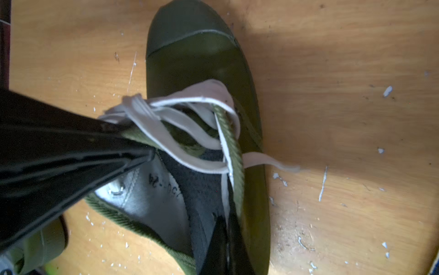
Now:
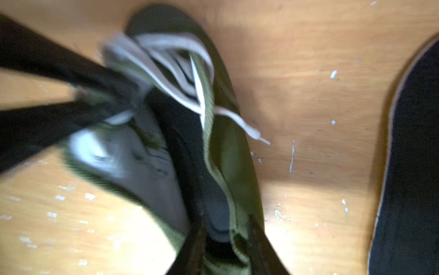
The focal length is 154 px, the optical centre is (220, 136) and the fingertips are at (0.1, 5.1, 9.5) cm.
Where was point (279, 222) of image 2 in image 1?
[302, 251]
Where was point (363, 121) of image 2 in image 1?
[425, 153]
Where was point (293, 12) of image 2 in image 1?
[339, 11]
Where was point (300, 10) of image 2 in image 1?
[348, 8]
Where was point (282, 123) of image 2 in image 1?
[313, 147]
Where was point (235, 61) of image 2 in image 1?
[264, 73]
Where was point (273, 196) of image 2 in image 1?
[297, 222]
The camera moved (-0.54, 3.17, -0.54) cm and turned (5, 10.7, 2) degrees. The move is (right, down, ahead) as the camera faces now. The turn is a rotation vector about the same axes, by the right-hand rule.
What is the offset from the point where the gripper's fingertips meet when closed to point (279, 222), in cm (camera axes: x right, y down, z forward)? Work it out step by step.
Match in image 1: (302, 251)
Lens distortion: small
Without the rotation = (302, 251) rotated by (-5, -10.7, -2) degrees = (276, 260)
Shift in y = 260 - 222 = 38 px
Pixels from centre = 260 - 136 = 124 px
Depth = (focal length * move down - pixels from centre * move ahead) / shift = (154 * 3.17 - 124 * (-0.54)) / 38 = (488.18 - (-66.96)) / 38 = 555.14 / 38 = 14.6 cm
Right of the camera ~ 5.6 cm
Down from the camera ~ 7.6 cm
From the fingertips = (right, down, depth) - fingertips = (5.6, 7.6, 14.6) - (0.1, 5.1, 9.5) = (5.5, 2.5, 5.1) cm
Between the fingers? no
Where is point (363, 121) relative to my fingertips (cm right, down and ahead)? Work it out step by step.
Match in image 1: (425, 153)
Lens distortion: small
Without the rotation = (425, 153) rotated by (-5, -10.7, -2) degrees = (363, 157)
Shift in y = 157 - 121 = 36 px
Pixels from centre = 157 - 136 = 21 px
Depth = (focal length * move down - pixels from centre * move ahead) / shift = (154 * 3.17 - 21 * (-0.54)) / 36 = (488.18 - (-11.34)) / 36 = 499.52 / 36 = 13.9 cm
Right of the camera = (x - centre x) * depth / focal length = (363 - 220) * 13.9 / 154 = 12.9 cm
Down from the camera = (y - centre y) * depth / focal length = (121 - 136) * 13.9 / 154 = -1.4 cm
From the fingertips = (right, down, depth) - fingertips = (12.9, -1.4, 13.9) - (0.1, 5.1, 9.5) = (12.8, -6.5, 4.4) cm
Between the fingers? no
